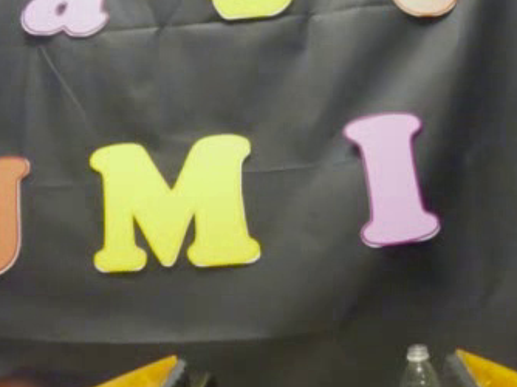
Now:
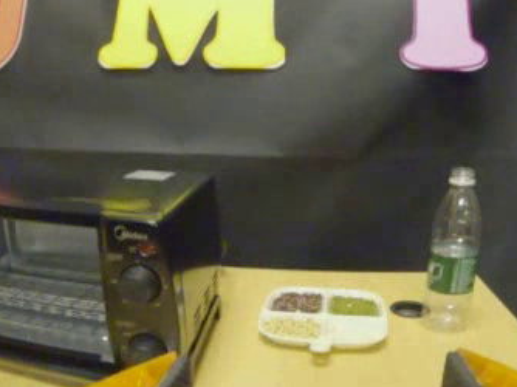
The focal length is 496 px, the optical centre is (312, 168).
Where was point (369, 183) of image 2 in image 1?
[351, 346]
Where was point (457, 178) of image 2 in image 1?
[413, 355]
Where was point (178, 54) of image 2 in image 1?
[165, 257]
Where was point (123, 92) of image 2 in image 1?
[121, 290]
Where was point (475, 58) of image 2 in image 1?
[429, 228]
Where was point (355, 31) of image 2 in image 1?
[319, 219]
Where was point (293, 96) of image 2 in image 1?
[272, 284]
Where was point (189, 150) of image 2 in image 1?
[188, 338]
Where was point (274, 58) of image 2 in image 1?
[251, 253]
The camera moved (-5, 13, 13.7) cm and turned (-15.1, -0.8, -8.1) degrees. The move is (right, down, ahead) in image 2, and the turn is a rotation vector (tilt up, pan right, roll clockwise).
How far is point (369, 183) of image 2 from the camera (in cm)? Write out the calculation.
Same point in image 1: (351, 346)
Lens distortion: too large to triangulate
Estimated depth ~ 90.0 cm
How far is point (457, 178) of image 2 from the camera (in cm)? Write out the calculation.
Same point in image 1: (413, 355)
Lens distortion: too large to triangulate
Estimated depth ~ 56.8 cm
